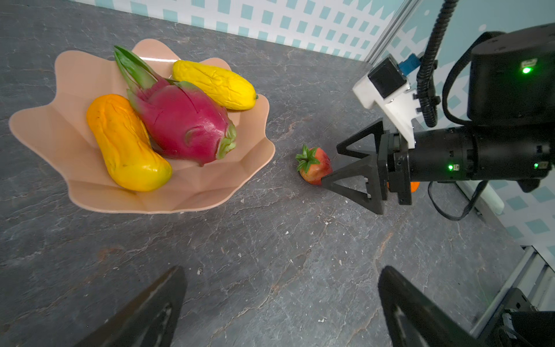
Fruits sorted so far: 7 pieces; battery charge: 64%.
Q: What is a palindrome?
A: A palindrome is a word or phrase that reads the same forwards and backwards.
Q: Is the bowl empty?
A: No, it holds fruit
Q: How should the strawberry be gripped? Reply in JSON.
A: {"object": "strawberry", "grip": "gentle", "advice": "Close the fingers slowly and stop at light contact to avoid bruising it."}
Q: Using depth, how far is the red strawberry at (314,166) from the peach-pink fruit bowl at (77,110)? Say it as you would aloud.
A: thirty centimetres
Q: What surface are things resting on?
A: A dark grey, stone-look surface
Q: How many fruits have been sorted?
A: 7 pieces
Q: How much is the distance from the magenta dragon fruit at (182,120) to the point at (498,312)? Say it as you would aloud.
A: fifty-eight centimetres
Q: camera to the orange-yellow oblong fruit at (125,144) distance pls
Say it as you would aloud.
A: nineteen centimetres
